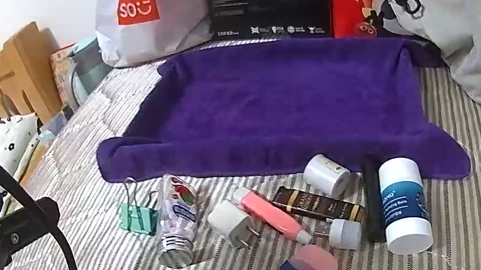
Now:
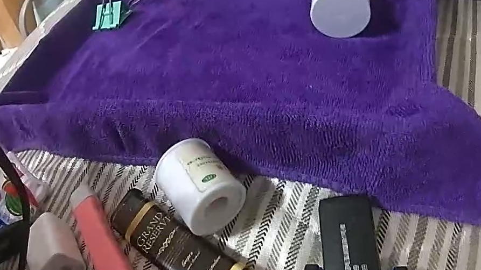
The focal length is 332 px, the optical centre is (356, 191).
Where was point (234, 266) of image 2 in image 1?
[354, 206]
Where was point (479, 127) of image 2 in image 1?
[448, 137]
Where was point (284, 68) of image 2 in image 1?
[344, 121]
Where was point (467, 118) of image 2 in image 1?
[442, 133]
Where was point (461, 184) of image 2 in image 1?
[443, 161]
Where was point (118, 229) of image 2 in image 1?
[281, 203]
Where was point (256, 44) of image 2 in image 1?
[322, 109]
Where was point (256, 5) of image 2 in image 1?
[309, 84]
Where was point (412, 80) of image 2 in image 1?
[414, 121]
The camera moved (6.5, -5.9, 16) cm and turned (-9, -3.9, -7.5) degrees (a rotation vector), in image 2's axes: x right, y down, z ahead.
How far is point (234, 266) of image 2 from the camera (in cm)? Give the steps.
In image 1: (354, 206)
Lens distortion: too large to triangulate
Depth by eye ~ 11.9 cm
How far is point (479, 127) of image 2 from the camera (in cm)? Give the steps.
In image 1: (448, 137)
Lens distortion: too large to triangulate
Depth by eye ~ 12.2 cm
